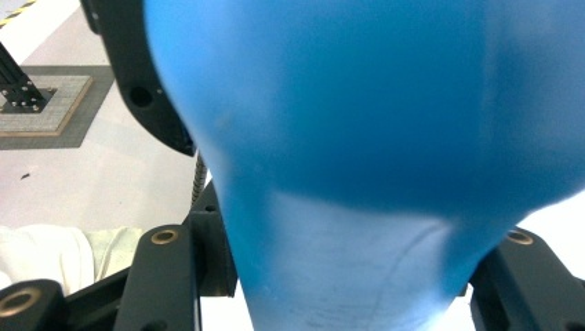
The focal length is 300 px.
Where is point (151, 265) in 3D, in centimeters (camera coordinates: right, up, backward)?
(-2.9, -2.1, -6.2)

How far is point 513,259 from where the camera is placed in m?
0.063

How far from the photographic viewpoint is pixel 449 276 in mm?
63

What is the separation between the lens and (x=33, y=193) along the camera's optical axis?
1.352 ft

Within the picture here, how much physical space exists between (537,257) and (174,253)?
80 mm

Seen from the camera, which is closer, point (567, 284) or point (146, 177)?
point (567, 284)

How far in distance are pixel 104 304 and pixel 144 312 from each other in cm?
2.0

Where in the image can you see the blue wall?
(385, 138)

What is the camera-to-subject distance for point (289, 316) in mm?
77

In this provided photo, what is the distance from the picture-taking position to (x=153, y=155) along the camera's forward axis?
1.510 ft

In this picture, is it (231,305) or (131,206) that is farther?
(131,206)

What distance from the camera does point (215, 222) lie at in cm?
7.7

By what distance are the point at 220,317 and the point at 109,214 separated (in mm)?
246

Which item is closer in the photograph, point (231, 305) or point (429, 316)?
point (429, 316)

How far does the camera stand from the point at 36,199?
0.406m

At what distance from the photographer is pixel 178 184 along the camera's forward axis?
425 millimetres

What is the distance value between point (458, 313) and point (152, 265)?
10.24 inches

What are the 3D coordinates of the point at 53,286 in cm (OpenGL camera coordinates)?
(-4.7, -2.4, -5.9)
